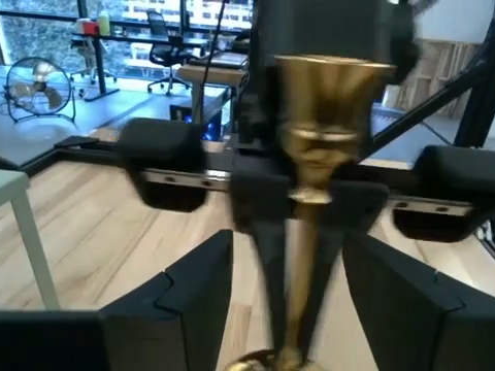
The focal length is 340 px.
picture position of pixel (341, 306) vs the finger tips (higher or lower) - lower
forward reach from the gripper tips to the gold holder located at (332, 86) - 0.03 m
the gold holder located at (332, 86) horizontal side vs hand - right
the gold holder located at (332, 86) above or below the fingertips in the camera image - above
